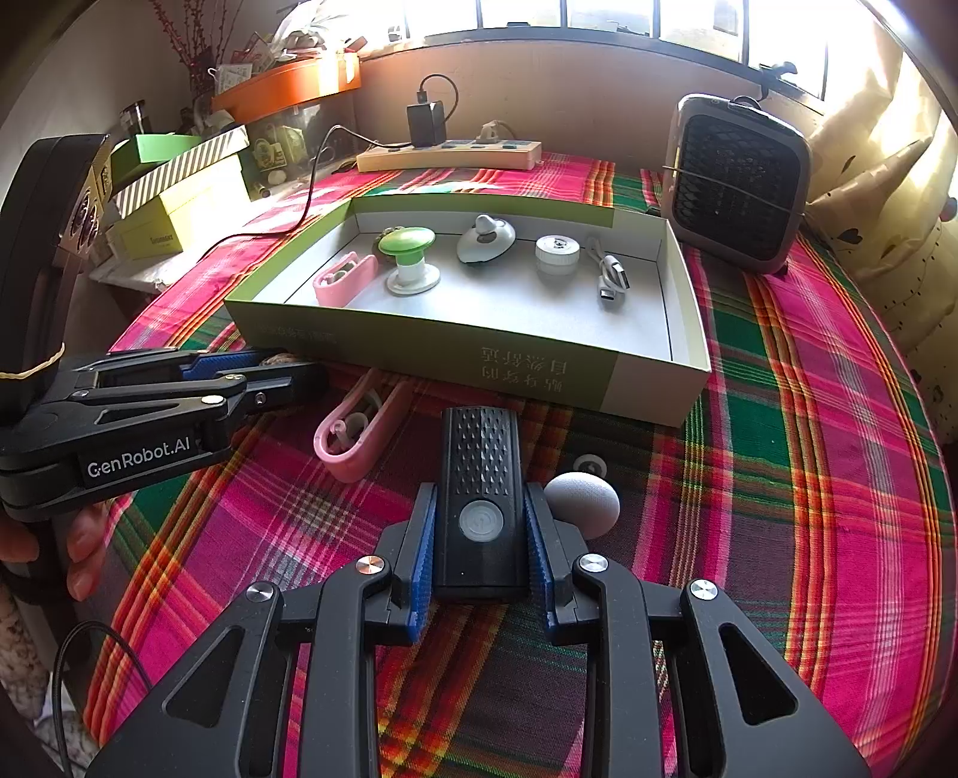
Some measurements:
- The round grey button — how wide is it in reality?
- 1.3cm
